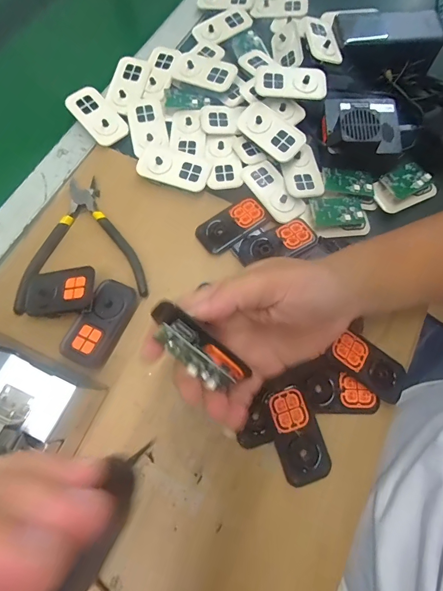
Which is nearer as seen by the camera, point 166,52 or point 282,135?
point 282,135

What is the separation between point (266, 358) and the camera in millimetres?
276

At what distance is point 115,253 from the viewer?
365mm

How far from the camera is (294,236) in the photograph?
1.169 ft

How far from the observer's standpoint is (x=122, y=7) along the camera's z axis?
96.2cm

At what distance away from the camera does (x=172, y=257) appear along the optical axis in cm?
37.4

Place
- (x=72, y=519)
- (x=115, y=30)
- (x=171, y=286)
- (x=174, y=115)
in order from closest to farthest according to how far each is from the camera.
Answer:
(x=72, y=519), (x=171, y=286), (x=174, y=115), (x=115, y=30)

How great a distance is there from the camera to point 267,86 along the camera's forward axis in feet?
1.21

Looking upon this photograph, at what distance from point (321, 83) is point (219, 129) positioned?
121mm

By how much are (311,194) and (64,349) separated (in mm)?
274

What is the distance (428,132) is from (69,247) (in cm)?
39.1

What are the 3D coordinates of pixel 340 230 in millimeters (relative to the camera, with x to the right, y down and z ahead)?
(124, -70, 371)

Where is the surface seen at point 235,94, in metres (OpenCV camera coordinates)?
(0.016, -0.238, 0.405)

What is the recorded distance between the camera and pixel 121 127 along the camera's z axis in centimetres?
40.4

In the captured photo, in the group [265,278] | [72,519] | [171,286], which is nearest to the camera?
[72,519]

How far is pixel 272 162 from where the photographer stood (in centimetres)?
37.9

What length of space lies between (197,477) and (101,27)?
1160 mm

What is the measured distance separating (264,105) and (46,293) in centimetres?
28.8

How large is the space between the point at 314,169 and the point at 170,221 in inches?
6.52

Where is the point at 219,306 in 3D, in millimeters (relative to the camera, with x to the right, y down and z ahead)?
(-1, 5, 234)

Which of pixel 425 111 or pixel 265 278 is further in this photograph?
pixel 425 111

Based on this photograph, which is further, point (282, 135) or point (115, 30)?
point (115, 30)

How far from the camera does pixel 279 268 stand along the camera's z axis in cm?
23.7
